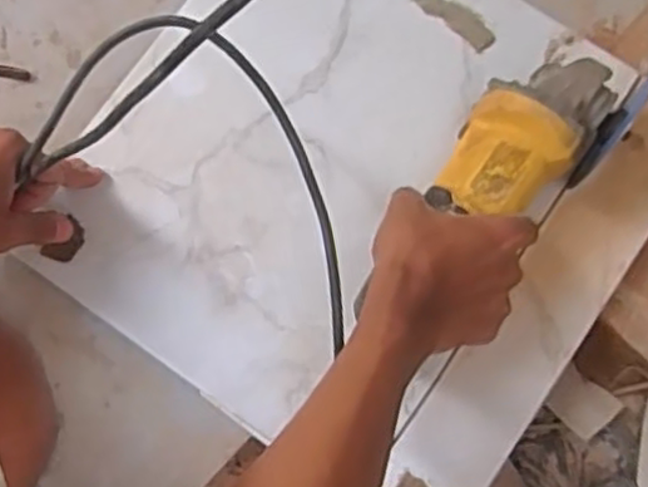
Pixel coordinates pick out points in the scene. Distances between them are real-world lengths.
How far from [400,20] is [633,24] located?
0.655ft

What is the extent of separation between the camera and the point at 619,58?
698 mm

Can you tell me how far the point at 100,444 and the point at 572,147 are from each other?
395 mm

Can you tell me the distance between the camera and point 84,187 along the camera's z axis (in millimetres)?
604

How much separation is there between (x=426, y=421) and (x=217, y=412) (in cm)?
15.4

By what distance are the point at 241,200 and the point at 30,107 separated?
18.7cm

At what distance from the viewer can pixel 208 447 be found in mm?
590

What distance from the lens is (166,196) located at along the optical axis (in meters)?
0.615

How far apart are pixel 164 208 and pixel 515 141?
259 mm

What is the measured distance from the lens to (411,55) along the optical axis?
0.661m

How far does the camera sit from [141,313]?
594 mm

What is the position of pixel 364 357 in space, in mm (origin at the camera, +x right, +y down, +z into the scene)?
(20, 61, 431)

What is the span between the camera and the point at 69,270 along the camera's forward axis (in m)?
0.597

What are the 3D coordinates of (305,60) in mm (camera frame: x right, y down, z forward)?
(-17, -143, 651)

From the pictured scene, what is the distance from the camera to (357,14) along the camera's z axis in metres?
0.667

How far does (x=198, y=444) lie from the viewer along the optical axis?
59.0 cm

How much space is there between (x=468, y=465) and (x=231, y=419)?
174 millimetres

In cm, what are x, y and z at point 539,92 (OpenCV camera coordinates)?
(14.5, -10.2, 57.5)
